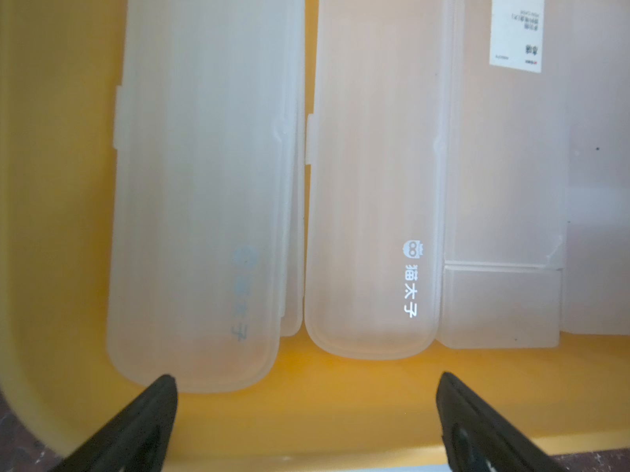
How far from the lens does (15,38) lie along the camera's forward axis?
8.8 cm

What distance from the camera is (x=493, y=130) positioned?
0.495ft

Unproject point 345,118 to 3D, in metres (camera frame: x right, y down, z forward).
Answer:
(0.016, -0.060, 0.144)

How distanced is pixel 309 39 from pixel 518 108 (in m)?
0.123

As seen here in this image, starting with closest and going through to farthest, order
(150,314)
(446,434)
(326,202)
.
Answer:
(446,434) < (150,314) < (326,202)

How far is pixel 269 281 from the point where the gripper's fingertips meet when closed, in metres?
0.041

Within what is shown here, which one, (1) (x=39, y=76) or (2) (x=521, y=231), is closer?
(1) (x=39, y=76)

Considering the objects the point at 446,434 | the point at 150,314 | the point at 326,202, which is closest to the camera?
the point at 446,434

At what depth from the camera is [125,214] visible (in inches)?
4.38

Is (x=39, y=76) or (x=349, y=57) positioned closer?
(x=39, y=76)

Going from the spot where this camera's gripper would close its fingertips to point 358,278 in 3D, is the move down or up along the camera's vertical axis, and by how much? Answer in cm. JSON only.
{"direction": "up", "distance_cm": 2.9}

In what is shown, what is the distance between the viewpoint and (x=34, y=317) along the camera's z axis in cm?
8.7

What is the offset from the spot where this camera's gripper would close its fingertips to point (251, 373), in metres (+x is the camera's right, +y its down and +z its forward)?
(-0.025, 0.006, 0.020)

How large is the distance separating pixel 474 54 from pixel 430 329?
144 millimetres

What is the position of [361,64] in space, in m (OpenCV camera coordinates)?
(0.025, -0.088, 0.145)

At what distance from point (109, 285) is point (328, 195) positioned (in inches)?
4.32

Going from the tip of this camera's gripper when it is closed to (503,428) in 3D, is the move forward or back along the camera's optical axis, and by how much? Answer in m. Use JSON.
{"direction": "back", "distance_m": 0.025}

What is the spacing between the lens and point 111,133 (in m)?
0.118

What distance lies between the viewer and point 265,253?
116 millimetres

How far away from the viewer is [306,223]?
0.146 meters

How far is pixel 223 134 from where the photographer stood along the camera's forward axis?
0.376 feet

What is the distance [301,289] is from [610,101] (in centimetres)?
20.8

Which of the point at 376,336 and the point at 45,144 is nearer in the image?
the point at 45,144

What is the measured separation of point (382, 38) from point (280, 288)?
0.137 metres

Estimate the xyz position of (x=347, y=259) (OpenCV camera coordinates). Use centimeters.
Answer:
(1.7, 1.2, 14.4)

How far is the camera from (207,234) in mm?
114

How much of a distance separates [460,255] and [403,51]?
0.110 meters
